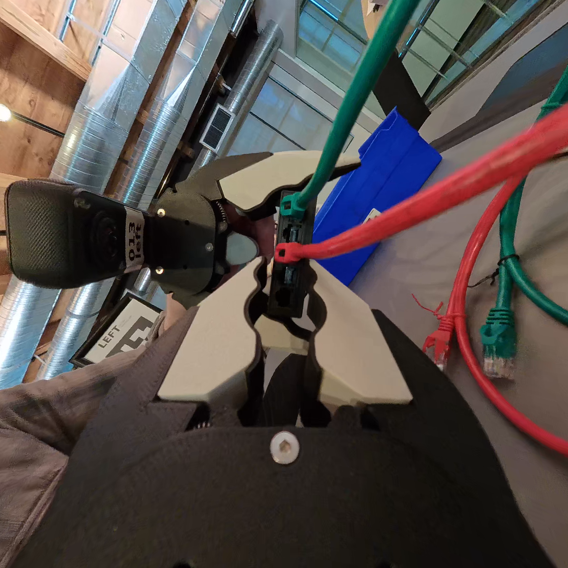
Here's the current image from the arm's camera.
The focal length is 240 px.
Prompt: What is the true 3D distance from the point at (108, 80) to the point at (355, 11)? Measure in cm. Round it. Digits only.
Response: 483

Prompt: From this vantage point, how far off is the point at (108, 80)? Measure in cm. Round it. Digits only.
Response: 212

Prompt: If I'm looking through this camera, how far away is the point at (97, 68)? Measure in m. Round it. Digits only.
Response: 2.10

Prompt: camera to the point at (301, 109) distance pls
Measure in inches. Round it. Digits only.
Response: 187

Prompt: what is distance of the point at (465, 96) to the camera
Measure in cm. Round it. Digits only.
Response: 42

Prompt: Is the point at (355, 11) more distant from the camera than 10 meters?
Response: no

